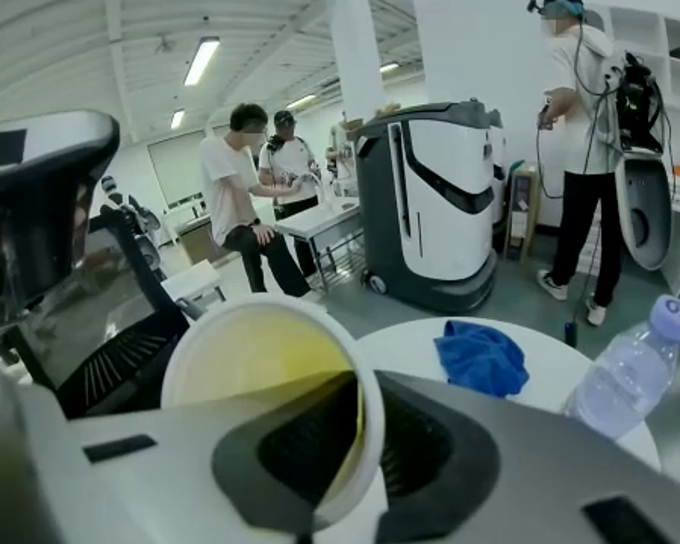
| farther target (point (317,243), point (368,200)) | point (317,243) |
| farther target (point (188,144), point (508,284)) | point (188,144) |
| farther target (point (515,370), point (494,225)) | point (494,225) |
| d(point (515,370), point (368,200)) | 109 cm |
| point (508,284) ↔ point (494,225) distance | 48 cm |
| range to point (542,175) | 126 cm |
